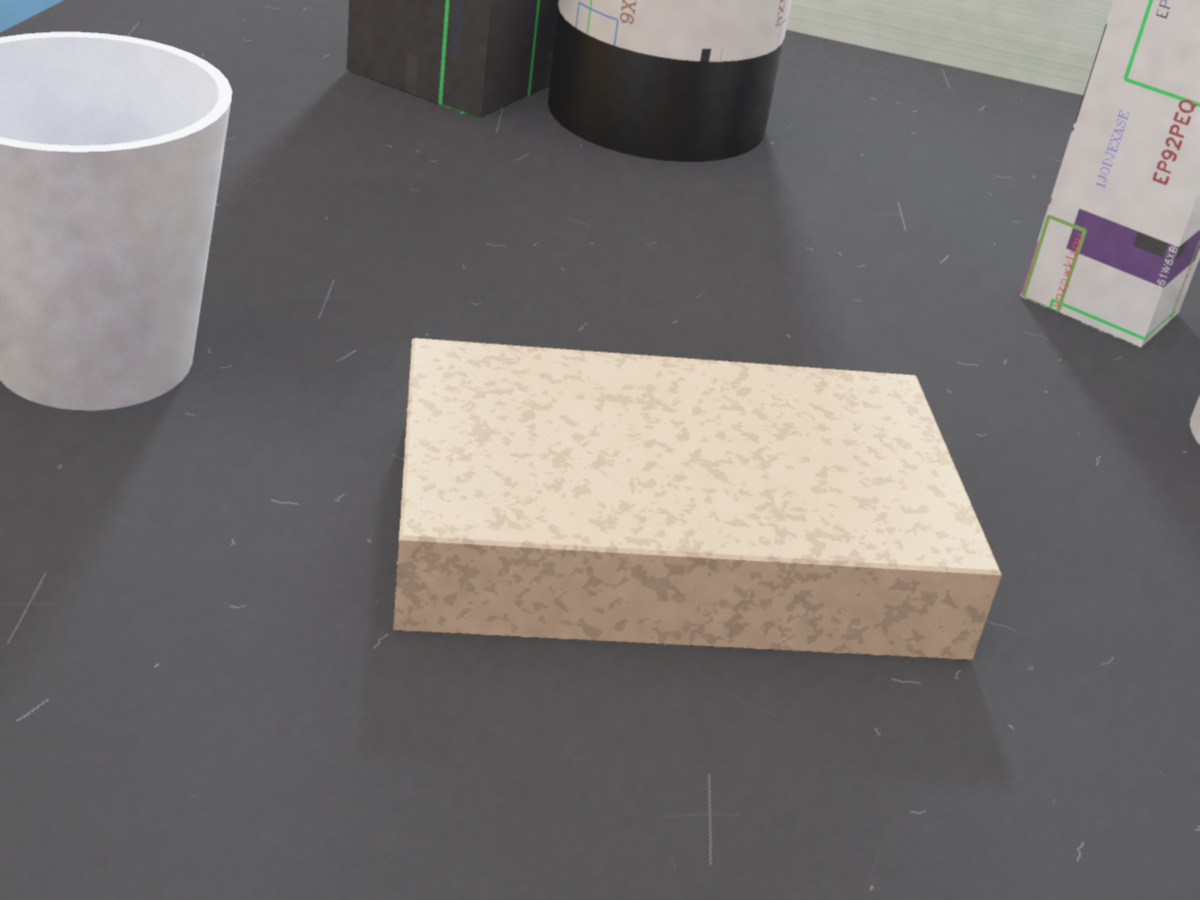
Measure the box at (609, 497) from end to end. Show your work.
Actual span ≈ 13.6 cm
Edge pixels: (403, 484), (977, 521)
Span in pixels = √((977 - 403)² + (521 - 484)²) = 575 px
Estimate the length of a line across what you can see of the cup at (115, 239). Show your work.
Actual span ≈ 10.0 cm
Edge pixels: (115, 35), (115, 408)
Span in pixels = 408 - 35 = 373 px
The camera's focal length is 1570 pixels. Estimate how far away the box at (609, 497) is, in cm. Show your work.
Depth = focal length · actual span / span in pixels = 1570 · 13.6 / 575 = 37.1 cm
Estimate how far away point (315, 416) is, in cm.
42.5
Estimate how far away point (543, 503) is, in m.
0.359
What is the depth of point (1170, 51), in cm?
47.4
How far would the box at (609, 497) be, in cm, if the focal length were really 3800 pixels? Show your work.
Depth = focal length · actual span / span in pixels = 3800 · 13.6 / 575 = 89.9 cm
